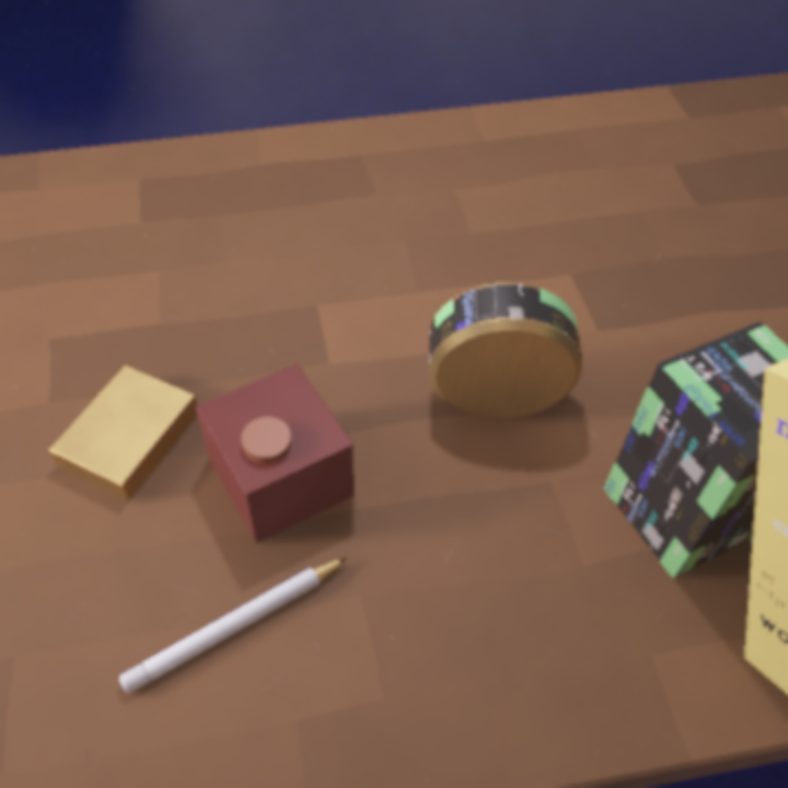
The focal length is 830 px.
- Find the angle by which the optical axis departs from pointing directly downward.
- 38°
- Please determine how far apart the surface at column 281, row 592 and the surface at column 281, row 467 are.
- 2.5 inches
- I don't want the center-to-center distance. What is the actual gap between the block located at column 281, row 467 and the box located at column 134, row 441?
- 0.9 inches
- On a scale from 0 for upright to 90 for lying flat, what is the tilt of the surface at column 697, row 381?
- 89°
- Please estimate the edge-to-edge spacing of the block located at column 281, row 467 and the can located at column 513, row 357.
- 2.6 inches
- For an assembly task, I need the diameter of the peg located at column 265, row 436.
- 1.0 inches
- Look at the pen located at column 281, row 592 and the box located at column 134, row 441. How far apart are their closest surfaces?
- 3.6 inches
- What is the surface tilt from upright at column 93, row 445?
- 90°
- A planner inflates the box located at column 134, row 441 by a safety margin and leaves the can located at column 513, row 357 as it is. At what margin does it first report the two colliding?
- 5.4 inches
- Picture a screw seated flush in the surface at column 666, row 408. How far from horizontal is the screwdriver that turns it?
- 0°
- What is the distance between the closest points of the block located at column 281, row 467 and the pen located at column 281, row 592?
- 1.2 inches
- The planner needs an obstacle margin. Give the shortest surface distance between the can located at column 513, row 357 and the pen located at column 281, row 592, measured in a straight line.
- 4.3 inches
